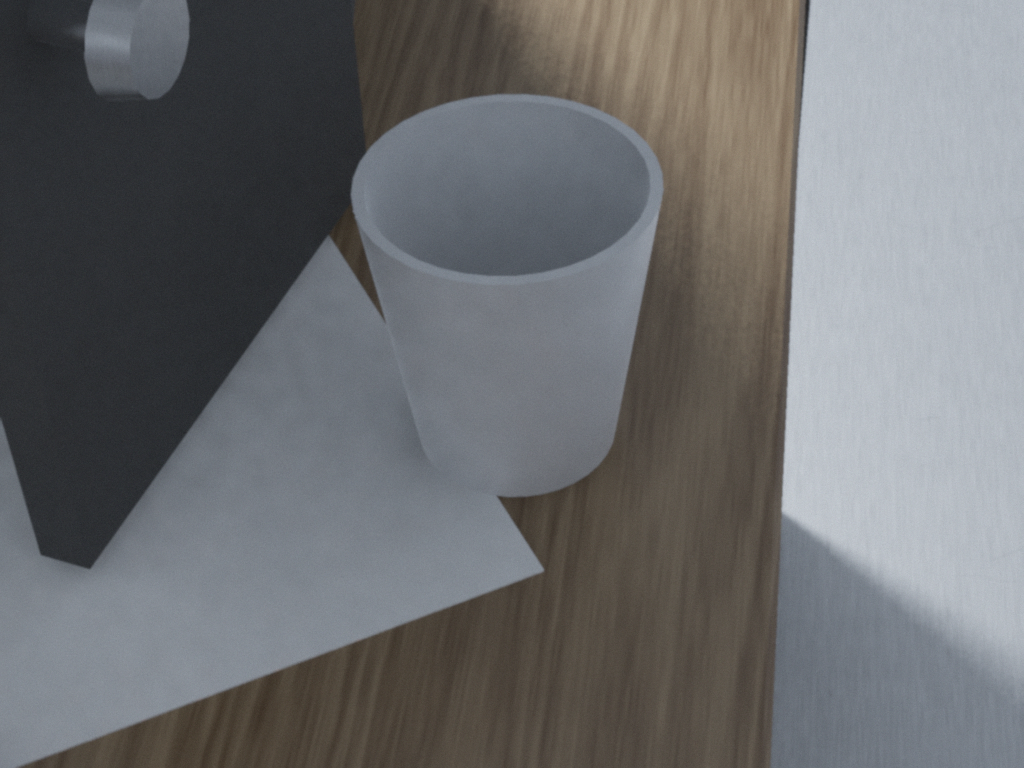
[request] Okay, the cup located at (520, 341) versus the point at (799, 59): which one's closer to the camera?
[reply] the cup located at (520, 341)
[request] Camera-to-point at (29, 347) range? Report lengths in centimeters.
[reply] ~43.5cm
[request] Estimate the real-world distance between the point at (548, 371) and the cup located at (520, 341). Report lengths in centimeters.
[reply] ~1.4cm
[request] I need the actual distance from the point at (548, 750) to the point at (283, 630), not the on-screen one. Report lengths in centimeters.
[reply] ~7.2cm
[request] Report the point-to-point distance between the point at (489, 239) and the point at (29, 347). Report lengths in centimeters.
[reply] ~13.0cm
[request] I want to know how far the point at (489, 239) is from the camera. Report lengths in centimeters.
[reply] ~51.3cm
[request] The point at (106, 539) from the point at (799, 59), distance? Report lengths in centimeters.
[reply] ~28.5cm
